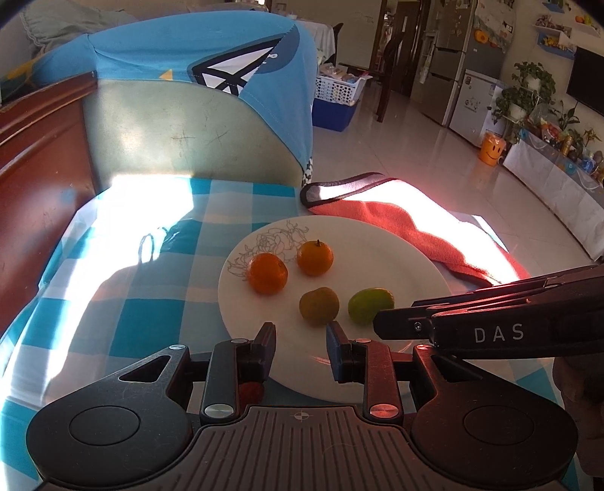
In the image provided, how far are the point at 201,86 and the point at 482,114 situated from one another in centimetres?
270.1

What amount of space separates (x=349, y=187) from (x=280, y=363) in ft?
0.84

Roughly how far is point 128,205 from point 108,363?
0.22m

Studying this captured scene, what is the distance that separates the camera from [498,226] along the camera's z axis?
46.12 inches

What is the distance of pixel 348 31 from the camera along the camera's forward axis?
3.22 meters

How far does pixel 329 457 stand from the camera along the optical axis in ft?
0.15

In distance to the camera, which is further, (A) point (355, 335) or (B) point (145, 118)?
(B) point (145, 118)

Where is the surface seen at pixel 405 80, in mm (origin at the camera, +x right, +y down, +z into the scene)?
(1512, -2681, 3360)

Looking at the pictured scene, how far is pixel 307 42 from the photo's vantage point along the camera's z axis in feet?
0.86

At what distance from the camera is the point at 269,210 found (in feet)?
1.08

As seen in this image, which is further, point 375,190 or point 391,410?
point 375,190

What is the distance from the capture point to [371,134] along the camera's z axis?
1.74 m

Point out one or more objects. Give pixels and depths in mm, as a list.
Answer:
- green fruit (370, 305): 203 mm
- dull yellow-brown fruit (319, 306): 200 mm
- small red fruit (251, 393): 154 mm
- white plate (396, 261): 270 mm
- salmon towel (396, 219): 321 mm
- blue-covered cushion (196, 76): 261 mm

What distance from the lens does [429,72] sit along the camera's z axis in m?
2.58

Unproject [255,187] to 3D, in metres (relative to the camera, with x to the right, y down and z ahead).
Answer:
(-0.062, -0.096, 0.356)

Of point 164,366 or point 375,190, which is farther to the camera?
point 375,190

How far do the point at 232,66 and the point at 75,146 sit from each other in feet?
0.72

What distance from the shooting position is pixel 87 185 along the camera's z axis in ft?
0.96
